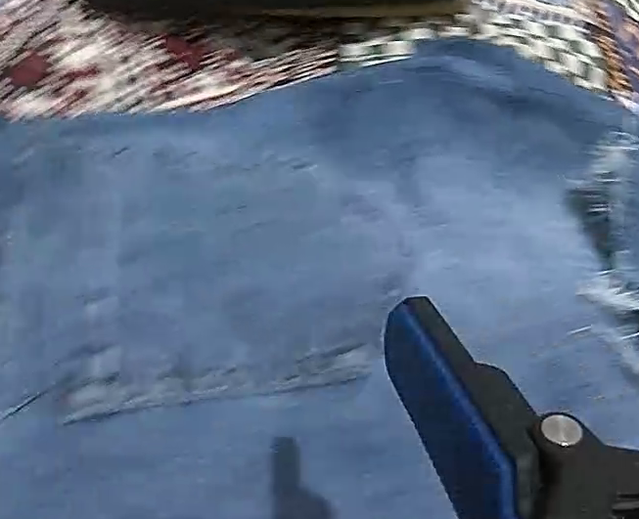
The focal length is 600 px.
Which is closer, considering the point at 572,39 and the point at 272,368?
the point at 272,368

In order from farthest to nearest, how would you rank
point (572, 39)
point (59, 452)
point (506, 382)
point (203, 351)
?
point (572, 39) → point (203, 351) → point (59, 452) → point (506, 382)

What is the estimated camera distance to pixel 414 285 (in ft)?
0.728

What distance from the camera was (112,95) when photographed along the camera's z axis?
1.028ft

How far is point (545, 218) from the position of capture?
0.836ft

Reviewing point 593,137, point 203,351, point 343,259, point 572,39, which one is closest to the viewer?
point 203,351

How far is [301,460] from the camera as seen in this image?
18.5 centimetres

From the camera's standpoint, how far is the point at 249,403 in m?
0.192

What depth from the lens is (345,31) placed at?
15.49 inches

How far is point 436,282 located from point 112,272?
0.119 m

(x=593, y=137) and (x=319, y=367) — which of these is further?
(x=593, y=137)

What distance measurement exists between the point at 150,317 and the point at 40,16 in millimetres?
223

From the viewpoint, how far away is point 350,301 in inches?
8.49

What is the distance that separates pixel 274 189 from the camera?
0.240m

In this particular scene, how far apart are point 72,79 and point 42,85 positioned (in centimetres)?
1.9

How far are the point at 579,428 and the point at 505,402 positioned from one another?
13 mm

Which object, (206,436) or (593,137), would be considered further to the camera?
(593,137)

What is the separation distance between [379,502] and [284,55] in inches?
11.88

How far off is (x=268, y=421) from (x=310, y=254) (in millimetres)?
65

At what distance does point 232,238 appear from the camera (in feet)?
0.726

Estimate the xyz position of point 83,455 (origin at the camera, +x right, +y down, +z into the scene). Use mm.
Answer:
(-70, 65, 173)

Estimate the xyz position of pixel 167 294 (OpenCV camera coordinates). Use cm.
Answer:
(-5.1, 1.3, 20.2)

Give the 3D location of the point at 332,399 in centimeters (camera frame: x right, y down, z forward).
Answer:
(0.6, 4.6, 19.7)
